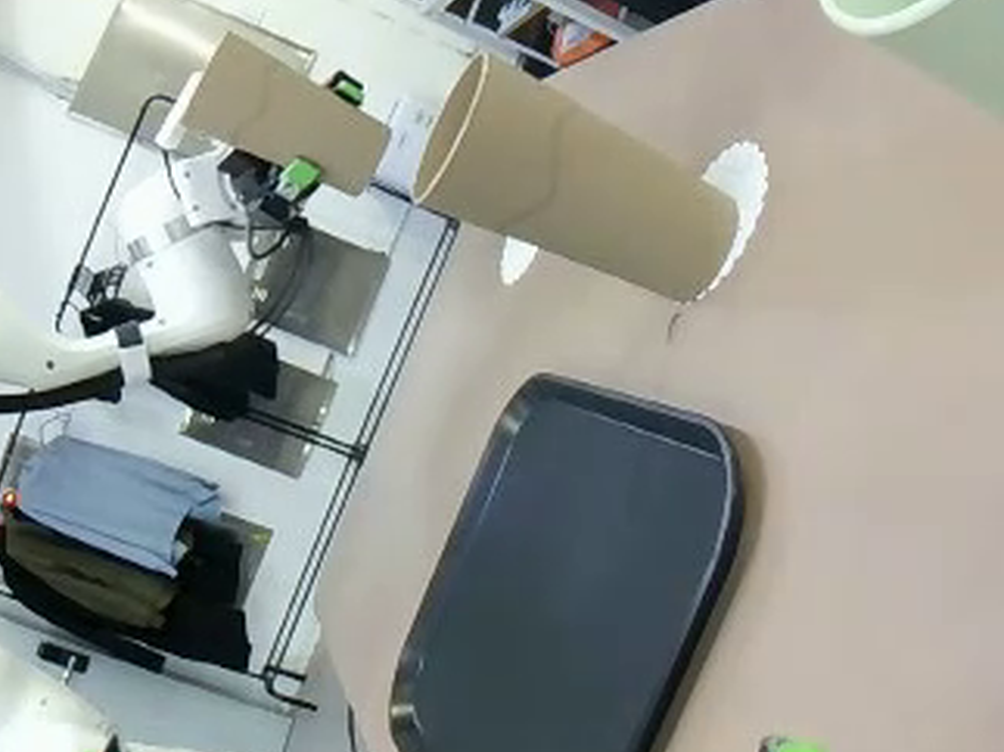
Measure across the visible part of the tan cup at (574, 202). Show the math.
Real size ≈ 7.1 cm
Opposite edges: (551, 249), (614, 124)
Apparent size = √((614 − 551)² + (249 − 124)²) = 140 px
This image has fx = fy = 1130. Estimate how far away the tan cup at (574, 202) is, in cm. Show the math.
Depth = focal length × real size ÷ apparent size = 1130 × 7.1 ÷ 140 = 57.3 cm
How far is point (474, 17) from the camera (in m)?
3.706
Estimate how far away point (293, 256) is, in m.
4.249
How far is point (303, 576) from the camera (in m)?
4.404
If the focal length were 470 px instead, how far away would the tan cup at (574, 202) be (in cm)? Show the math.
Depth = focal length × real size ÷ apparent size = 470 × 7.1 ÷ 140 = 23.8 cm
